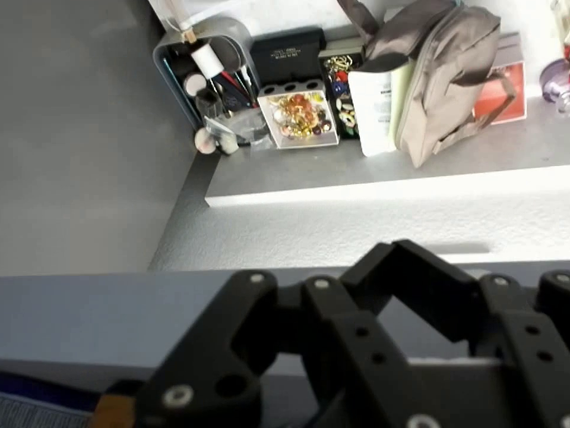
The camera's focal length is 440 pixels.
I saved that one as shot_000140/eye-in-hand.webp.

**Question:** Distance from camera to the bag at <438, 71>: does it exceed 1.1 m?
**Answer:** no

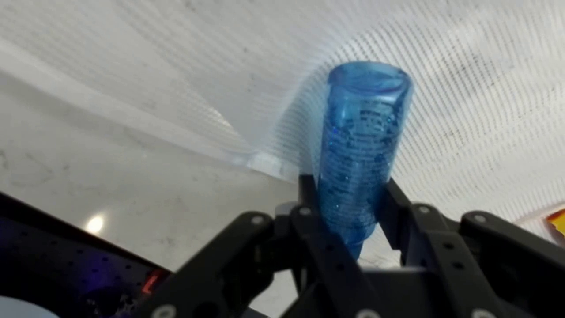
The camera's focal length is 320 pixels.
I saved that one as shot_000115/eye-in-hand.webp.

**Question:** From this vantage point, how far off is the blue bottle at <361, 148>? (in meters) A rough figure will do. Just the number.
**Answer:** 0.13

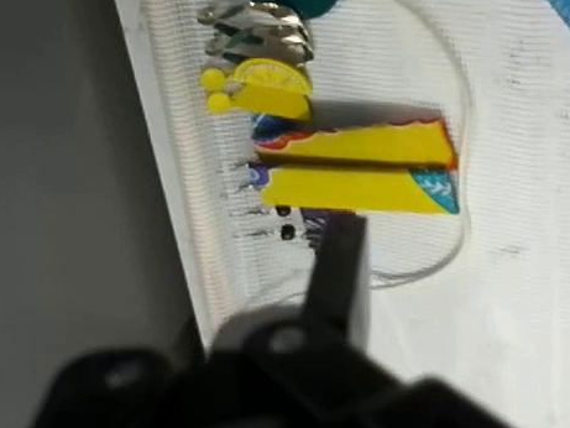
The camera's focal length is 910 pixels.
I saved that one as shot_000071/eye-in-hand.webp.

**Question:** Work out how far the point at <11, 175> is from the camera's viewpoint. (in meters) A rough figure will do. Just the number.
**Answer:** 0.45

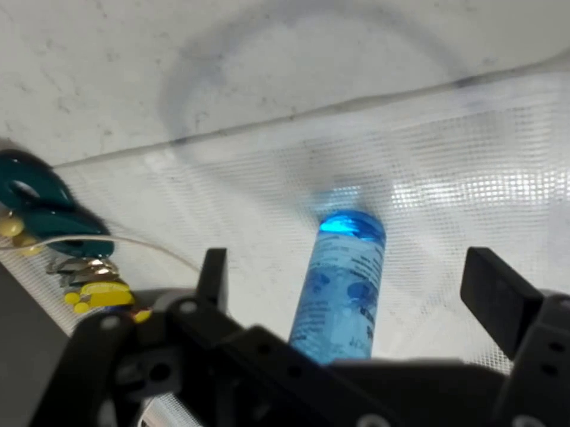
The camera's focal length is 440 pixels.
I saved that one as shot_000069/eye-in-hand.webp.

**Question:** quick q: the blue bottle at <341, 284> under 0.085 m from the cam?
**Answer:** no

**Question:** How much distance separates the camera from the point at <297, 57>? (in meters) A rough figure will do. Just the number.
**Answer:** 0.15

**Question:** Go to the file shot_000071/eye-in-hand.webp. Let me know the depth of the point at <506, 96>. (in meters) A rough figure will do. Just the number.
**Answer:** 0.34

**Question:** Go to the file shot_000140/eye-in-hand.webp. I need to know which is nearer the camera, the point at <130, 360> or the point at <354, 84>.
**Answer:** point at <130, 360>

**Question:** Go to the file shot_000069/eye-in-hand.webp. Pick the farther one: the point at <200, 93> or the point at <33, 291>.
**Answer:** point at <33, 291>

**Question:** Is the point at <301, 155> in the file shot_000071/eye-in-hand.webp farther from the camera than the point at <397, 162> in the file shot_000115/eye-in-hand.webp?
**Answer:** yes

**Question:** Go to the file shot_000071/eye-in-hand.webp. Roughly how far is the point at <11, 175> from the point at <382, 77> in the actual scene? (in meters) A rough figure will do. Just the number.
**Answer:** 0.19

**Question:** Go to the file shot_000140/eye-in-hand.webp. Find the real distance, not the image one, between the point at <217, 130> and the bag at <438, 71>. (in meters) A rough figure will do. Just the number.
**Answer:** 0.41

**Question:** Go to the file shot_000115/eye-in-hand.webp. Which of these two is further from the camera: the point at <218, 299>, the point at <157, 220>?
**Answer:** point at <157, 220>

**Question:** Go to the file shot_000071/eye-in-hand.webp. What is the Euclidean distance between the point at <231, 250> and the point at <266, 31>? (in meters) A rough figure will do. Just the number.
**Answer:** 0.12

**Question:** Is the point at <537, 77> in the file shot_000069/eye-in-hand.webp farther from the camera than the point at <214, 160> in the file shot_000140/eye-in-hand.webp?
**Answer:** no

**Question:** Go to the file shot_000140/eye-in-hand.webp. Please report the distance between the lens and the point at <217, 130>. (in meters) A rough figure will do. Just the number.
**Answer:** 0.76

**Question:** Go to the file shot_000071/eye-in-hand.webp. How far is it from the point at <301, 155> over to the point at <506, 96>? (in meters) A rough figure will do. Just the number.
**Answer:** 0.10

